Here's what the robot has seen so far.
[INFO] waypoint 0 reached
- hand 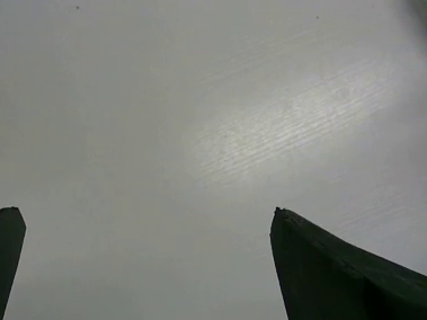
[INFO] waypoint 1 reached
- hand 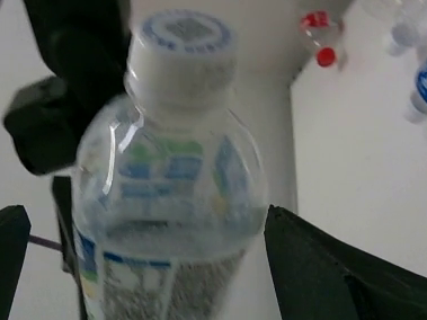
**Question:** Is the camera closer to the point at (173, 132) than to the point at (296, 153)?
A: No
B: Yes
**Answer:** B

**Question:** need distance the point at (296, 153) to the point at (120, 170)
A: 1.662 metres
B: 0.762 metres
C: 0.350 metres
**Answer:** B

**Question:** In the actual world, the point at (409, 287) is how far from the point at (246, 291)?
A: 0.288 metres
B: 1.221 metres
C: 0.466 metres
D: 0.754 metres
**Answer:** D

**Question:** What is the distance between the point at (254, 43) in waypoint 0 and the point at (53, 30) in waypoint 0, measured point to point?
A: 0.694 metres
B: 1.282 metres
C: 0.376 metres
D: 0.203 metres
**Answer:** D

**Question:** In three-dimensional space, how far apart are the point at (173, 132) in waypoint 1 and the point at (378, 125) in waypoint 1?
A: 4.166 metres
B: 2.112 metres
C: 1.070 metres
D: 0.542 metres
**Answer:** D

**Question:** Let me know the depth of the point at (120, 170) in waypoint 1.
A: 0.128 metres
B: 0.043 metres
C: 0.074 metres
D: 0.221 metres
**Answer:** A

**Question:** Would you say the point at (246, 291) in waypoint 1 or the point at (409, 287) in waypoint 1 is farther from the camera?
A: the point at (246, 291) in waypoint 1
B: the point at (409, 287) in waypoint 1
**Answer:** A

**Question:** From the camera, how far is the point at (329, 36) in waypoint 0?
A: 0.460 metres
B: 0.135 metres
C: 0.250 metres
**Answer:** A

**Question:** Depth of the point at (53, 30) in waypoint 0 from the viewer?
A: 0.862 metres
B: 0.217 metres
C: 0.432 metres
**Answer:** C

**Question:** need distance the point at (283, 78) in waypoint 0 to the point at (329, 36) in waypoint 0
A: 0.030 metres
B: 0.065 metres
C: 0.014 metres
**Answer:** B

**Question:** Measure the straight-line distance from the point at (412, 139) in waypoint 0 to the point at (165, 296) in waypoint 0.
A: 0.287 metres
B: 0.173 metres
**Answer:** A

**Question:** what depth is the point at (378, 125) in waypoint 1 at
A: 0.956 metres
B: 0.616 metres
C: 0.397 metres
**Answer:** B

